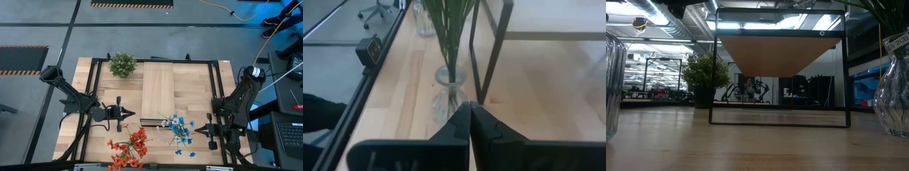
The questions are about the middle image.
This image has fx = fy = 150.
which is deeper the spot at pixel (548, 132) or the spot at pixel (335, 21)
Use a full sentence.
Of the spot at pixel (548, 132) and the spot at pixel (335, 21), the one farther from the camera is the spot at pixel (335, 21).

Am I right that the spot at pixel (561, 107) is closer to the camera than the spot at pixel (368, 9), or not? True or false?
true

Give me the direct distance from the spot at pixel (561, 107) to the spot at pixel (335, 21). (Unit: cm) Use a full sentence.
The real-world distance between the spot at pixel (561, 107) and the spot at pixel (335, 21) is approximately 277.8 centimeters.

the spot at pixel (600, 136) or the spot at pixel (351, 11) nearer to camera
Use a full sentence.
Between the spot at pixel (351, 11) and the spot at pixel (600, 136), the nearer to the camera turns out to be the spot at pixel (600, 136).

Report the depth value at the spot at pixel (517, 120). (Unit: cm) Use a full sentence.
From the lens, the spot at pixel (517, 120) is about 26.7 centimeters away.

